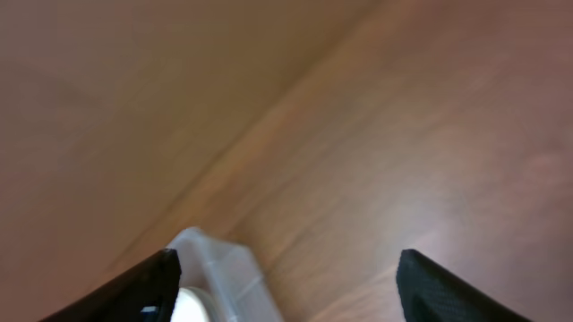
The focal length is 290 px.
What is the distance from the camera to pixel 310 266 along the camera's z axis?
0.468m

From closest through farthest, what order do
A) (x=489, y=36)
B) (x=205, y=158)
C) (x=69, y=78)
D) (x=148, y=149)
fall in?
1. (x=69, y=78)
2. (x=489, y=36)
3. (x=148, y=149)
4. (x=205, y=158)

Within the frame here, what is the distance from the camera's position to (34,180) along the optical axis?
0.473 meters

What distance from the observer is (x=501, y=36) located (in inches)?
16.38

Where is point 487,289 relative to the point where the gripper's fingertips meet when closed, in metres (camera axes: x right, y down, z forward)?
(0.245, 0.121, 0.251)

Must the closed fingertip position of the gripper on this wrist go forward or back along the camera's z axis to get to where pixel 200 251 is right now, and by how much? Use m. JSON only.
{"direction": "forward", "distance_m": 0.328}

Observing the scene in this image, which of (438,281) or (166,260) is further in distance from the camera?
(166,260)

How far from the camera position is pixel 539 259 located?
32.9 cm

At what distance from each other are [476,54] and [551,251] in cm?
28.0

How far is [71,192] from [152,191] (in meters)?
0.145

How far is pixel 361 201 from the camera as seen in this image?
455mm

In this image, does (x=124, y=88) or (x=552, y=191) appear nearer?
(x=552, y=191)

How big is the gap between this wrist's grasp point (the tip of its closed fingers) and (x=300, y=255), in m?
0.409

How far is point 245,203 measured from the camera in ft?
1.882

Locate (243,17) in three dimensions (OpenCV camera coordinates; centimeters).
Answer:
(-6.3, -22.0, 44.7)

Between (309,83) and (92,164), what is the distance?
0.423 m

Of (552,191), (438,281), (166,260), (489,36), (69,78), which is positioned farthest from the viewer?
(489,36)

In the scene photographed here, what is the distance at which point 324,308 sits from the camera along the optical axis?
43.8 cm

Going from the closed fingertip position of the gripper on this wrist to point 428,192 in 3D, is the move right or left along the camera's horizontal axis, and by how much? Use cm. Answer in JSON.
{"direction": "right", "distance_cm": 20.5}

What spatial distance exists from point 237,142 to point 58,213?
14.41 inches

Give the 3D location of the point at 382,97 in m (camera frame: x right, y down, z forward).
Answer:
(0.166, -0.105, 0.486)

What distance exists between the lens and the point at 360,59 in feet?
1.737

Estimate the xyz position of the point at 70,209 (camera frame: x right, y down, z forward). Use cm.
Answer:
(-41.1, 9.6, 55.3)

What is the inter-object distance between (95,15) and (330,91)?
37.5 centimetres

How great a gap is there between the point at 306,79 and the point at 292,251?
332mm

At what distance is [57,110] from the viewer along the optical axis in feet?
1.360

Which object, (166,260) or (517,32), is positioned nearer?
(166,260)
